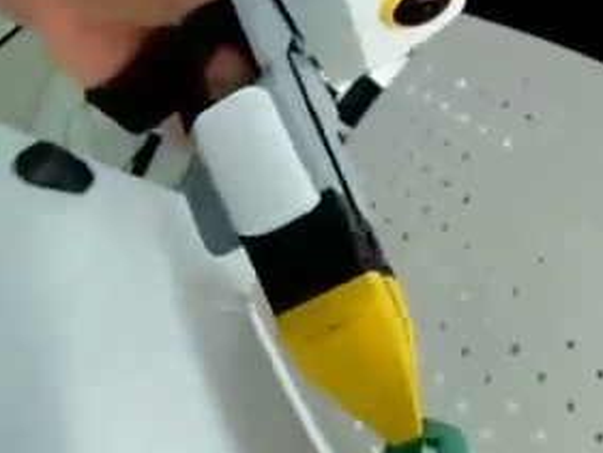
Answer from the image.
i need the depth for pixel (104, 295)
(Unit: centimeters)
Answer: approximately 36.6 centimeters
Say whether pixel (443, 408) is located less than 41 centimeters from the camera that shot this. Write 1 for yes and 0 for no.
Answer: 1
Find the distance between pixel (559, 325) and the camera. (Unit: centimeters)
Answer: approximately 22.9 centimeters
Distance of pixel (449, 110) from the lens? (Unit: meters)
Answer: approximately 0.353 meters
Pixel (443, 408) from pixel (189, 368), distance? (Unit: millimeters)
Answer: approximately 202 millimeters
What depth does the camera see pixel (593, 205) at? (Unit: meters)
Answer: approximately 0.233 meters
